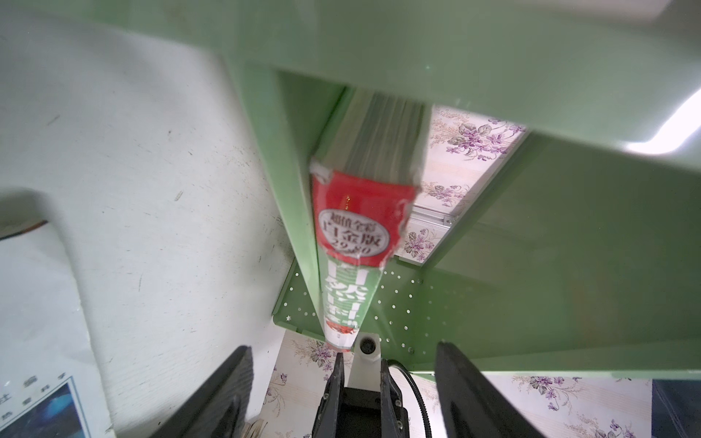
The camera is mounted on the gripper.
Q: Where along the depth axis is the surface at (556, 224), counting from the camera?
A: Approx. 7.3 inches
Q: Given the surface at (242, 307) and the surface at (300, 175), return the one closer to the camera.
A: The surface at (300, 175)
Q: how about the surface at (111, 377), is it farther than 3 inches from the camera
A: Yes
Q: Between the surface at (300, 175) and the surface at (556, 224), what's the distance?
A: Approx. 8.3 inches
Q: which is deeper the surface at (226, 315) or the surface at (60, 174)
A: The surface at (226, 315)
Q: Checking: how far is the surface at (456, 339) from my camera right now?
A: Approx. 11.7 inches
